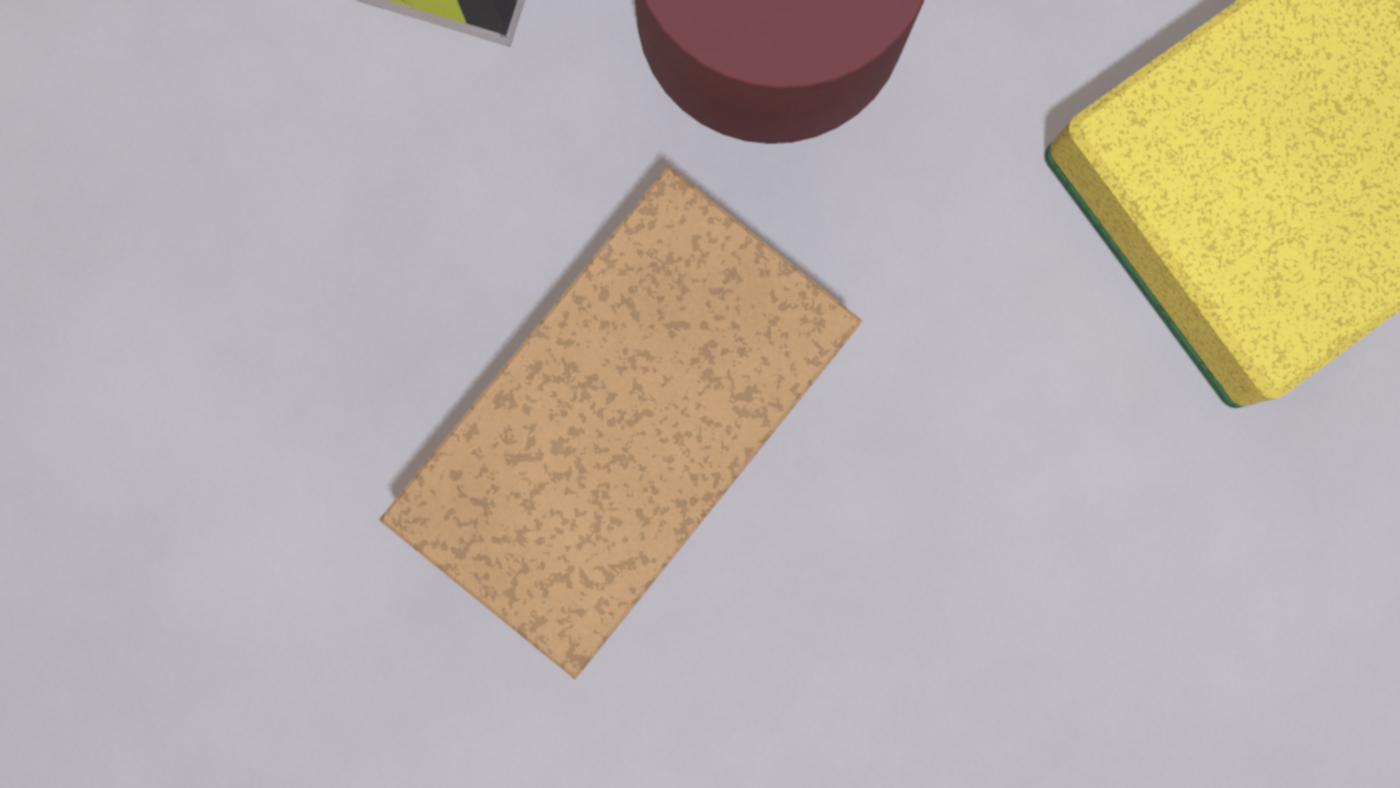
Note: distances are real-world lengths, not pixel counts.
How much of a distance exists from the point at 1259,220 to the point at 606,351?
138 millimetres

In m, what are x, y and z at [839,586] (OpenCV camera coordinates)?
(0.031, 0.042, 0.416)

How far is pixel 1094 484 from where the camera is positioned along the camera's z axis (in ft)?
1.372

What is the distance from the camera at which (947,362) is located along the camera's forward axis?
42.0 centimetres

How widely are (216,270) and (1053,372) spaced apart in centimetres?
18.7

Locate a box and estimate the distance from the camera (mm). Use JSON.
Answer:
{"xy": [620, 422], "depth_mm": 382}

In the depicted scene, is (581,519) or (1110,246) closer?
(581,519)

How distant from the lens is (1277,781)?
16.27 inches

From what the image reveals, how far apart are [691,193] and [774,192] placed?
0.136ft

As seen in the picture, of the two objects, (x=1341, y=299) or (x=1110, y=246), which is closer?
(x=1341, y=299)

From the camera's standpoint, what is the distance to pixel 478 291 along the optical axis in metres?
0.421

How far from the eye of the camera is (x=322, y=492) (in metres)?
0.417

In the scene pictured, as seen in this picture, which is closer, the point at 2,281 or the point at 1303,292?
the point at 1303,292

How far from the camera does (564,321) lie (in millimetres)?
384

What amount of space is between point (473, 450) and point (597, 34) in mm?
105

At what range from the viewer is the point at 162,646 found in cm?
41.4

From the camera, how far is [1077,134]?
395 mm

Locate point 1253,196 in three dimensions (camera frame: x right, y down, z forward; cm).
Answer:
(11.5, -4.1, 39.3)
